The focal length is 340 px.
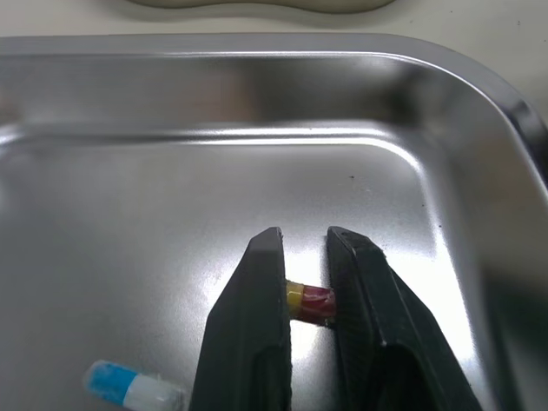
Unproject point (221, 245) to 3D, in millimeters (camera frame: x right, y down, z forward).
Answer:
(-15, 12, 103)

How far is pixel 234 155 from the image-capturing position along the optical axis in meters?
0.119

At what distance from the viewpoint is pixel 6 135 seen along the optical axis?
0.120m

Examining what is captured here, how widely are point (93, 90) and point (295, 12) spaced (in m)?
0.098

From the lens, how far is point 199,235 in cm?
10.4

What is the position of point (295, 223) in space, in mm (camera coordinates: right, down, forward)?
(7, 6, 106)

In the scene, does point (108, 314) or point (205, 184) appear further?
point (205, 184)

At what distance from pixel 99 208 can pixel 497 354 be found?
12.0 centimetres

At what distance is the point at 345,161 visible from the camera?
117 mm

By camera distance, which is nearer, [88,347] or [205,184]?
[88,347]

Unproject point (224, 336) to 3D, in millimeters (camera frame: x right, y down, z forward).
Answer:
(-9, 23, 61)

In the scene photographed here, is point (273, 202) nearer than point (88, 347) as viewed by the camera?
No

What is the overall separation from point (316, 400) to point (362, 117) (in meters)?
0.088

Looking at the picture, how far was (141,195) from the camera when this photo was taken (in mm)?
111

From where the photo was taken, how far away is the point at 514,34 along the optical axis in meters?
0.154

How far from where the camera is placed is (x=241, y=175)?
0.115 metres

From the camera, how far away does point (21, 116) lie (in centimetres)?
11.8

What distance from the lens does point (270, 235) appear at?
94mm

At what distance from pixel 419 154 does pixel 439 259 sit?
3.6 centimetres

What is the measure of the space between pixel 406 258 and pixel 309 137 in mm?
52

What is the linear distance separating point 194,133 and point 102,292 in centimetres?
6.0
